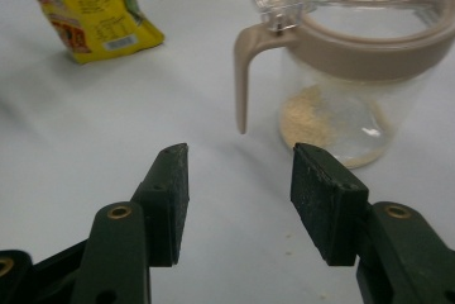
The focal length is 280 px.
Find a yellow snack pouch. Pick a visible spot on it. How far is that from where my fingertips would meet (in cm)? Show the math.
Where the fingertips would meet: at (241, 167), depth ≈ 11.2 cm
Yellow snack pouch: at (103, 28), depth ≈ 26.1 cm
Forward = object depth - fingertip depth = 26.1 - 11.2 = 14.9 cm
Right of the fingertips ≈ -12.0 cm
Down from the fingertips ≈ -12.4 cm
Distance = √(forward² + right² + down²) = √(14.9² + (-12.0)² + (-12.4)²) = 22.8 cm
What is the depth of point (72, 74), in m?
0.292
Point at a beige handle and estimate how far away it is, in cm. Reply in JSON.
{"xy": [258, 39], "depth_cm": 13.1}
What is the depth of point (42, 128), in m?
0.250
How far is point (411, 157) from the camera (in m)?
0.181
